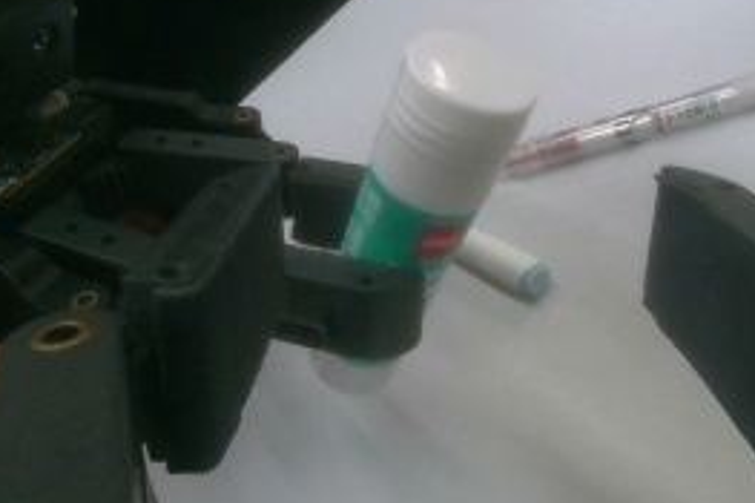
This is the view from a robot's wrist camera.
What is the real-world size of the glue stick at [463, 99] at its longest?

0.050 meters.

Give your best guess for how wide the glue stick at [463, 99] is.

0.023 meters.

